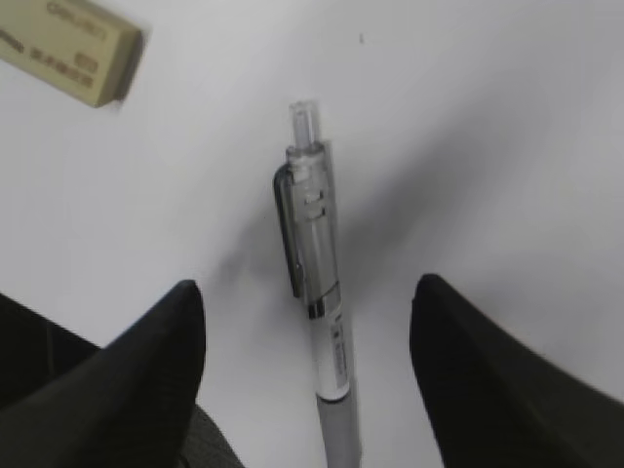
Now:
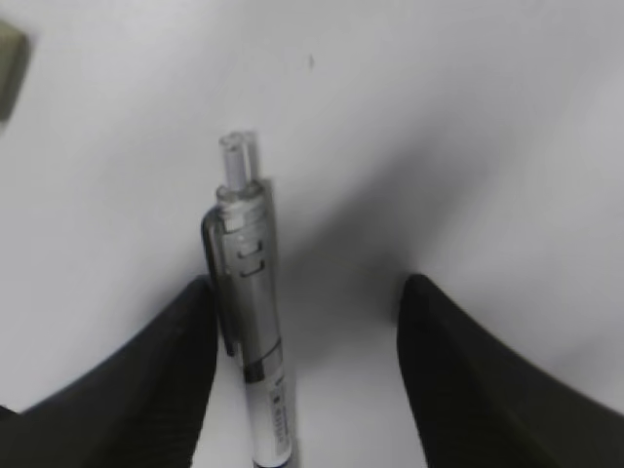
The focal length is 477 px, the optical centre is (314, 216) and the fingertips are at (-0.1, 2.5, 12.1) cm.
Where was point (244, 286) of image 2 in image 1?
[308, 230]
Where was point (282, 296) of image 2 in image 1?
[339, 244]
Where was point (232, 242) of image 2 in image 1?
[299, 191]
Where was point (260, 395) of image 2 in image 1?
[322, 329]
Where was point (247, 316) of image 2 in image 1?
[310, 257]
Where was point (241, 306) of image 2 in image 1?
[305, 249]
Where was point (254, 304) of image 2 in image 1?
[316, 247]
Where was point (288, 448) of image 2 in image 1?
[346, 382]
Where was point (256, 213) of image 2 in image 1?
[318, 166]
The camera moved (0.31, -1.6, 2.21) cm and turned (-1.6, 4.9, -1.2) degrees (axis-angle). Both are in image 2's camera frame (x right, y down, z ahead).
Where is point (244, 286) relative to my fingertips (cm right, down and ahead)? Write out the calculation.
Match in image 1: (308, 230)
Lens distortion: small
Without the rotation = (308, 230) rotated by (1.6, -4.9, 1.2) degrees = (267, 216)
Parallax in y = 216 − 286 = -70 px
Pixels from centre = 216 − 216 = 0 px
Depth = (focal length × move down − pixels from centre × move ahead) ÷ parallax = (477 × (-1.6) − 0 × 2.21) ÷ (-70) = (-763.2 − 0) ÷ (-70) = -763.2 ÷ (-70) = 10.9 cm
Right of the camera = (x − centre x) × depth ÷ focal length = (244 − 314) × 10.9 ÷ 477 = -1.6 cm
Down from the camera = (y − centre y) × depth ÷ focal length = (286 − 216) × 10.9 ÷ 477 = 1.6 cm
Offset = (right, down, depth) − fingertips = (-1.6, 1.6, 10.9) − (-0.1, 2.5, 12.1) = (-1.5, -0.9, -1.2) cm
Between the fingers? maybe
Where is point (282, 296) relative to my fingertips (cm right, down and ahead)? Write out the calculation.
Match in image 1: (339, 244)
Lens distortion: small
Without the rotation = (339, 244) rotated by (1.6, -4.9, 1.2) degrees = (298, 231)
Parallax in y = 231 − 296 = -65 px
Pixels from centre = 231 − 216 = 15 px
Depth = (focal length × move down − pixels from centre × move ahead) ÷ parallax = (477 × (-1.6) − 15 × 2.21) ÷ (-65) = (-763.2 − 33.15) ÷ (-65) = -796.35 ÷ (-65) = 12.3 cm
Right of the camera = (x − centre x) × depth ÷ focal length = (282 − 314) × 12.3 ÷ 477 = -0.8 cm
Down from the camera = (y − centre y) × depth ÷ focal length = (296 − 216) × 12.3 ÷ 477 = 2.1 cm
Offset = (right, down, depth) − fingertips = (-0.8, 2.1, 12.3) − (-0.1, 2.5, 12.1) = (-0.7, -0.4, 0.2) cm
Between the fingers? yes
